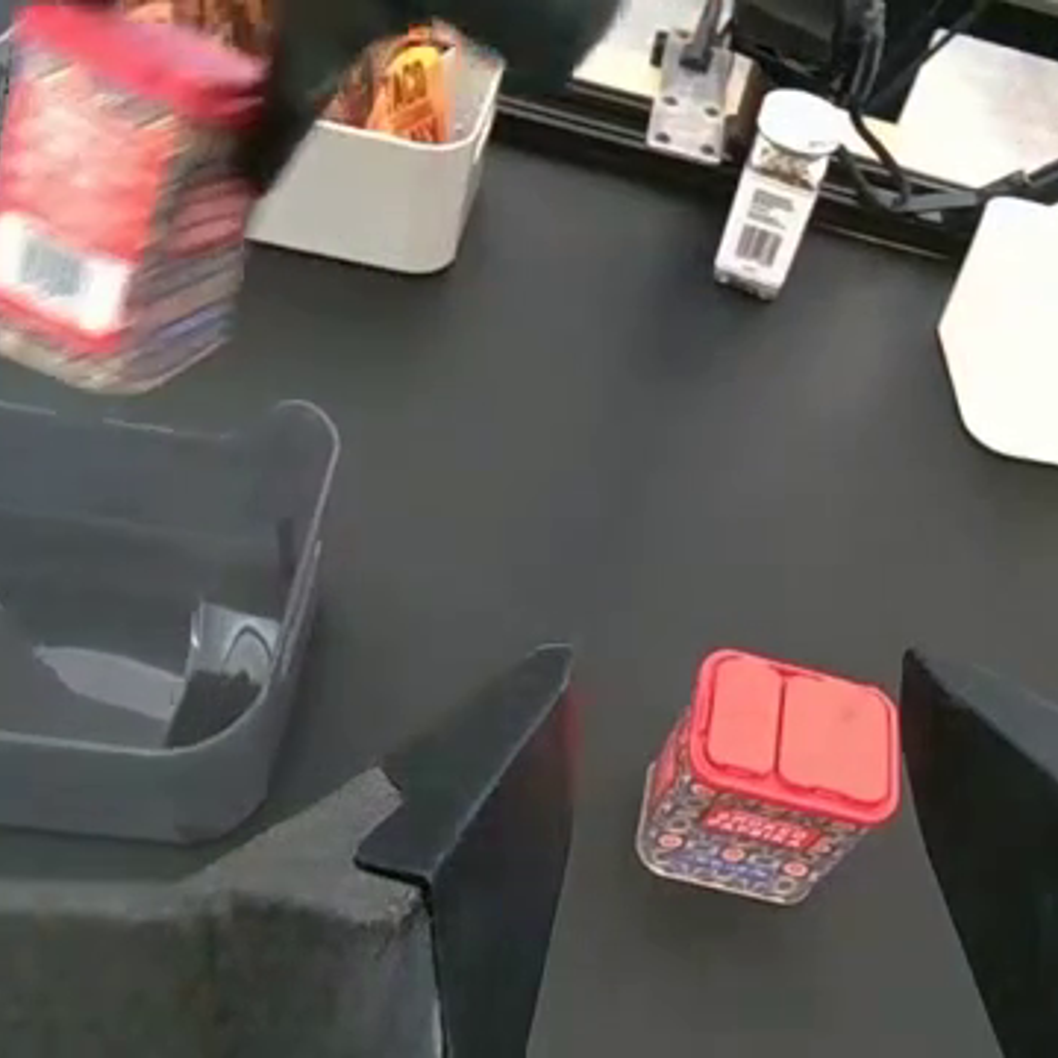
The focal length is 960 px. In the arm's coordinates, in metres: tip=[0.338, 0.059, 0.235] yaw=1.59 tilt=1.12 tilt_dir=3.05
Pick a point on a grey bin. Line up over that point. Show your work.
Grey bin: pixel (13, 577)
Spot straight below the gripper: below the picture
Offset right in the picture ≈ -0.207 m
Offset up in the picture ≈ 0.172 m
Picture right, in the arm's axes = (cos(yaw), sin(yaw)) = (cos(1.59), sin(1.59)) = (-0.019, 1.000)
Picture up, in the arm's axes = (-sin(yaw), cos(yaw)) = (-1.000, -0.019)
Move = offset right × picture right + offset up × picture up = -0.207 × (-0.019, 1.000) + 0.172 × (-1.000, -0.019) = (-0.168, -0.210) m
Target = tip + move = (0.338, 0.059) + (-0.168, -0.210) = (0.170, -0.151) m
Length of the move = √((-0.168)² + (-0.210)²) = 0.269 m
Lined up to begin with (within 0.02 m)? 0.269 ≥ 0.02, so no
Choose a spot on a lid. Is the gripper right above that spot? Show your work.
Lid: pixel (797, 730)
Spot straight below the gripper: below the picture
Offset right in the picture ≈ 0.069 m
Offset up in the picture ≈ 0.097 m
Picture right, in the arm's axes = (cos(yaw), sin(yaw)) = (cos(1.59), sin(1.59)) = (-0.019, 1.000)
Picture up, in the arm's axes = (-sin(yaw), cos(yaw)) = (-1.000, -0.019)
Move = offset right × picture right + offset up × picture up = 0.069 × (-0.019, 1.000) + 0.097 × (-1.000, -0.019) = (-0.098, 0.067) m
Target = tip + move = (0.338, 0.059) + (-0.098, 0.067) = (0.240, 0.126) m
Length of the move = √((-0.098)² + 0.067²) = 0.119 m
Lined up (within 0.02 m)? 0.119 ≥ 0.02, so no
